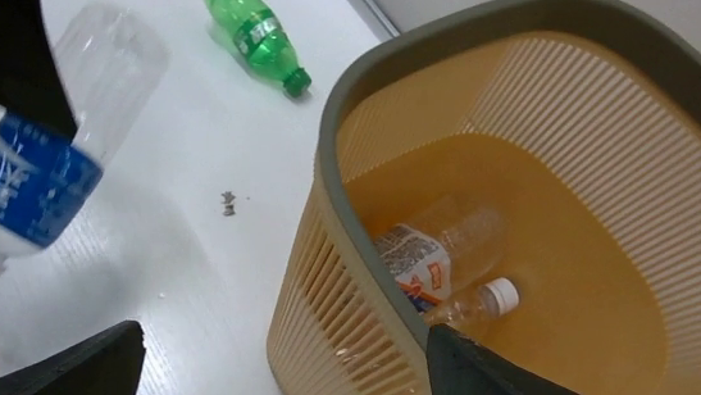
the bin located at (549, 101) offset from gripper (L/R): 17.1 centimetres to the right
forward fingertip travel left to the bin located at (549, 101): 22.3 centimetres
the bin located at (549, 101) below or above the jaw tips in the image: above
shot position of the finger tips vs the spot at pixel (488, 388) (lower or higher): higher
